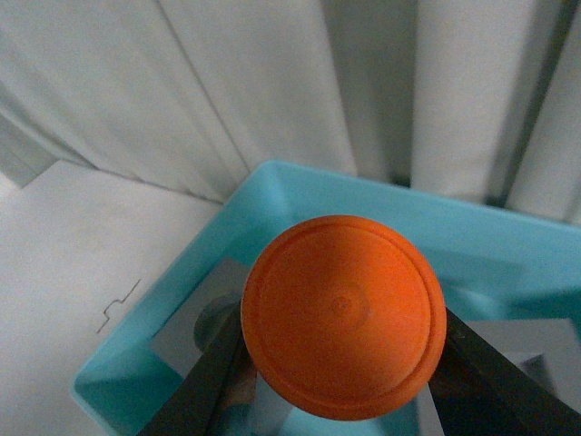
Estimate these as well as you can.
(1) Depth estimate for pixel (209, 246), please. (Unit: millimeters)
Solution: 302 mm
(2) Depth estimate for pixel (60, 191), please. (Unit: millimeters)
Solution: 595 mm
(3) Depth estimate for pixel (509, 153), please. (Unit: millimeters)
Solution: 222 mm
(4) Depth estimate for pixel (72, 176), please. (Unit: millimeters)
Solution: 615 mm
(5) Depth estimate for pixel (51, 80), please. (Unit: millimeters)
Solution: 393 mm
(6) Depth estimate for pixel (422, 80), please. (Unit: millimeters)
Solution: 187 mm
